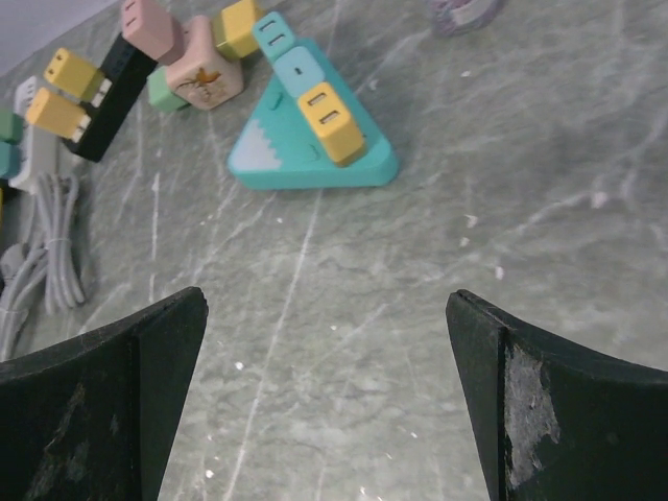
<question>Splitting the photo down the middle, which half would be safe to throw away if the pink socket block at <203, 77> is needed, left or right?</question>
<answer>right</answer>
<question>A point one quarter of the way from the yellow plug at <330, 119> toward the pink socket block at <203, 77> lies on which side of the yellow plug, left or right?</question>
<answer>left</answer>
<question>Suppose a depth-based mist overlay is applied to the picture. Which of the yellow plug or the pink socket block at <203, 77> would be hidden more by the mist?</question>
<answer>the pink socket block</answer>
<question>If the camera fired its flash, would the yellow plug catch more of that light than the pink socket block at <203, 77>?</question>
<answer>yes</answer>
